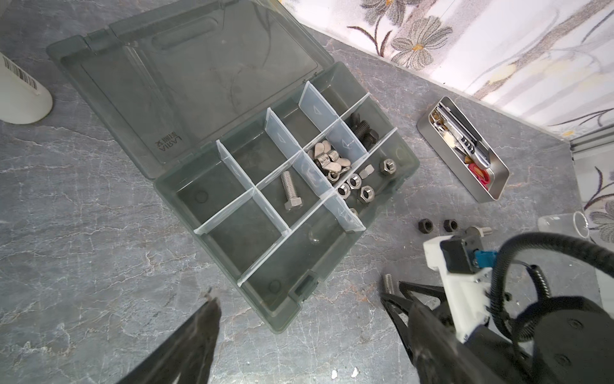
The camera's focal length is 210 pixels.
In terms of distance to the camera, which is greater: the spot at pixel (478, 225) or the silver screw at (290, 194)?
The spot at pixel (478, 225)
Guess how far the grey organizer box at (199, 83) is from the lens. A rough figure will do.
About 30 cm
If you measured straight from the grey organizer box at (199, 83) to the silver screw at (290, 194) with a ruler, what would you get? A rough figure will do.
About 19 cm
